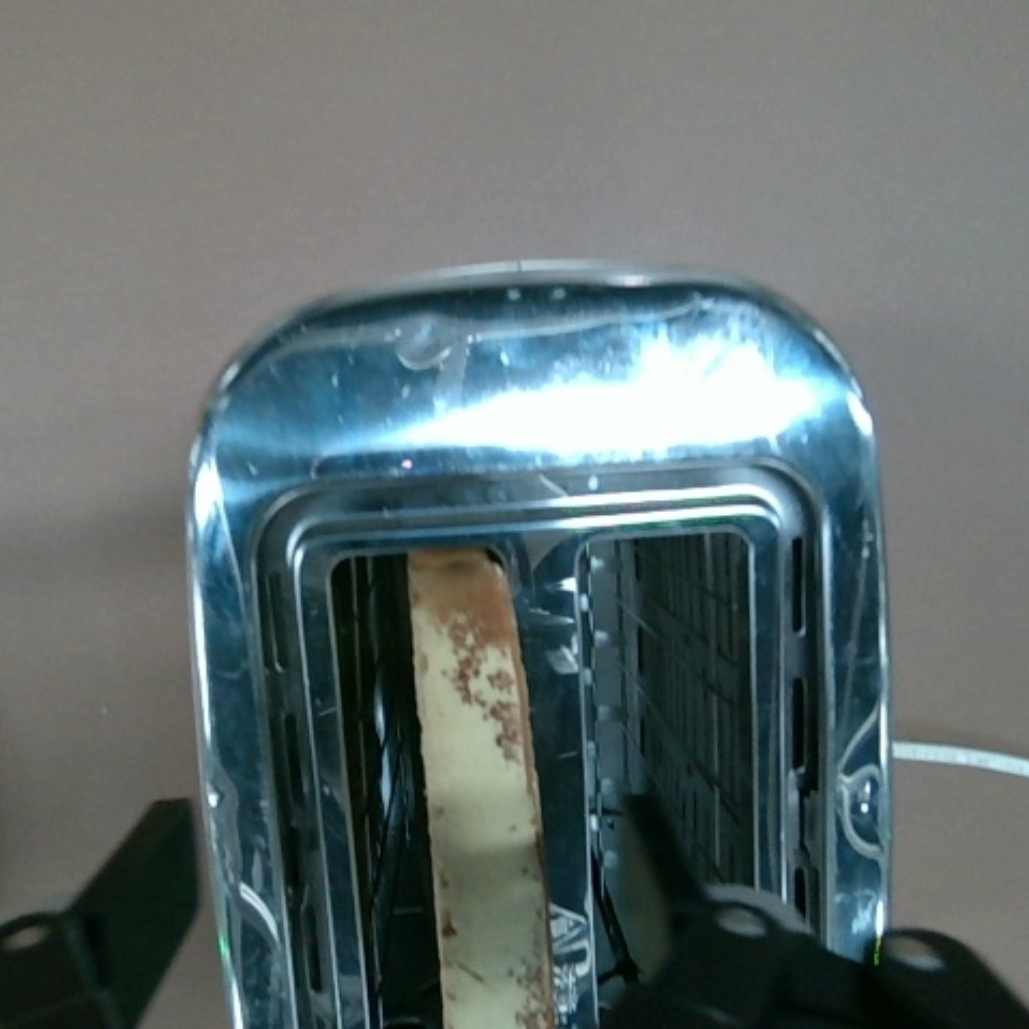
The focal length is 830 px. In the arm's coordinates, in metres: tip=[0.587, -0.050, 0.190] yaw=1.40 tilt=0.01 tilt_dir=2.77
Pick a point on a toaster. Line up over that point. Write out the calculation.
Toaster: pixel (645, 439)
Where the gripper would land: (415, 753)
Offset right in the picture ≈ 0.049 m
Offset up in the picture ≈ 0.074 m
Picture right, in the arm's axes = (cos(yaw), sin(yaw)) = (cos(1.40), sin(1.40)) = (0.170, 0.985)
Picture up, in the arm's axes = (-sin(yaw), cos(yaw)) = (-0.985, 0.170)
Move = offset right · picture right + offset up · picture up = 0.049 · (0.170, 0.985) + 0.074 · (-0.985, 0.170) = (-0.065, 0.061) m
Target = tip + move = (0.587, -0.050) + (-0.065, 0.061) = (0.522, 0.011) m
Length of the move = √((-0.065)² + 0.061²) = 0.089 m
Lined up to begin with (within 0.02 m)? 0.089 ≥ 0.02, so no
